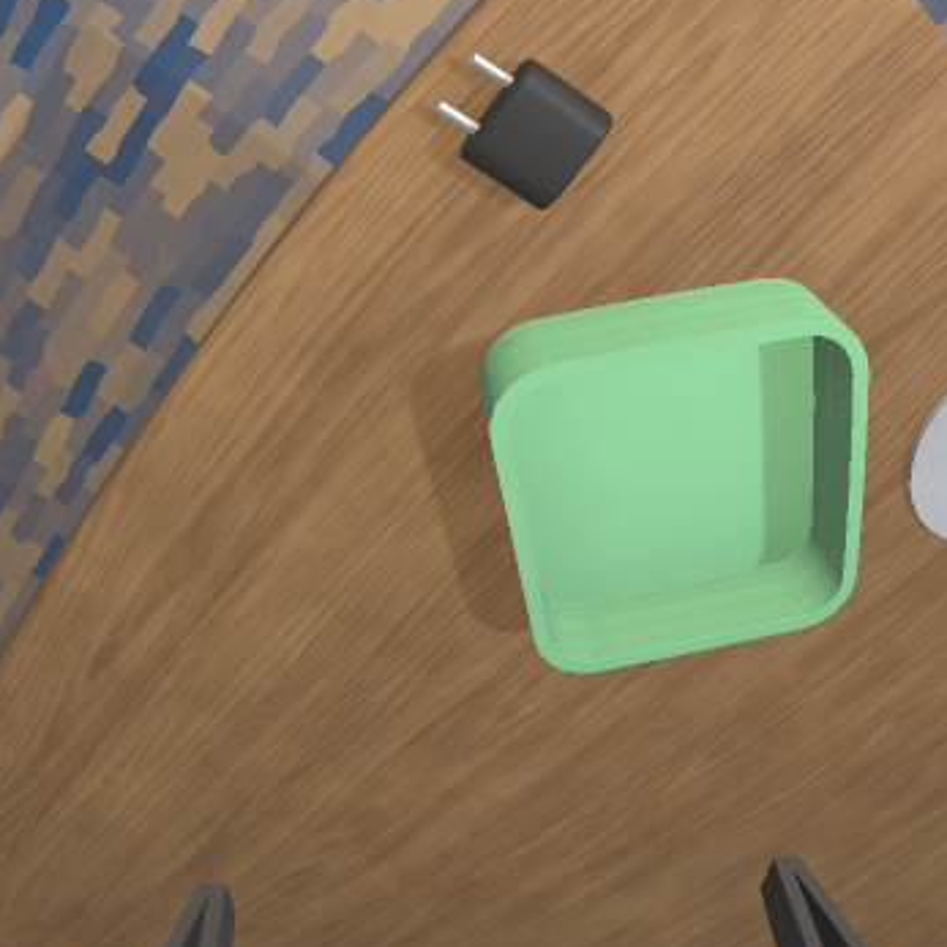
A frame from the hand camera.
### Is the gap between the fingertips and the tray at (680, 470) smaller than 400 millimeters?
yes

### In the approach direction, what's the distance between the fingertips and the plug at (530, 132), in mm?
about 227 millimeters

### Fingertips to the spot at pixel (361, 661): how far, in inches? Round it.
about 13 inches

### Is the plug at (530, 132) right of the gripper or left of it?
right

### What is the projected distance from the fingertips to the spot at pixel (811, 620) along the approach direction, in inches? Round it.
about 8 inches

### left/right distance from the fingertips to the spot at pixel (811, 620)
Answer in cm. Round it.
16 centimeters right

